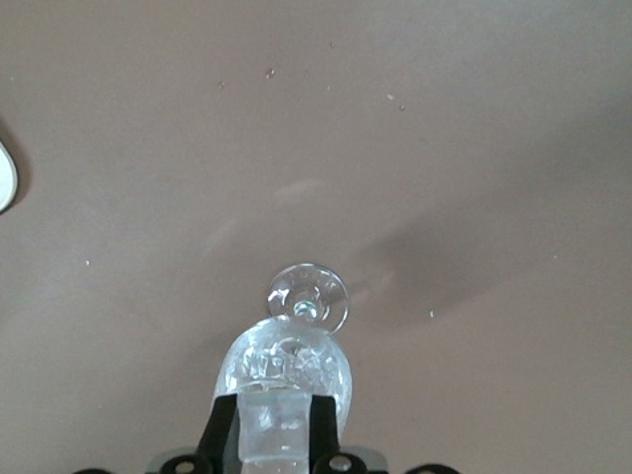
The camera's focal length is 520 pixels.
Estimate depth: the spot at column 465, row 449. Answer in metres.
0.456 m
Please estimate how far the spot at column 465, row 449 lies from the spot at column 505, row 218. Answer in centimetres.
21.0 cm
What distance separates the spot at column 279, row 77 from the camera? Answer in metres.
0.399 m
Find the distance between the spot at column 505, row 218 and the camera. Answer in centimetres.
40.9 cm
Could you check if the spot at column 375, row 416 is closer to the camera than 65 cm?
Yes
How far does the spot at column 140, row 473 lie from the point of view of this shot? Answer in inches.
19.3 in
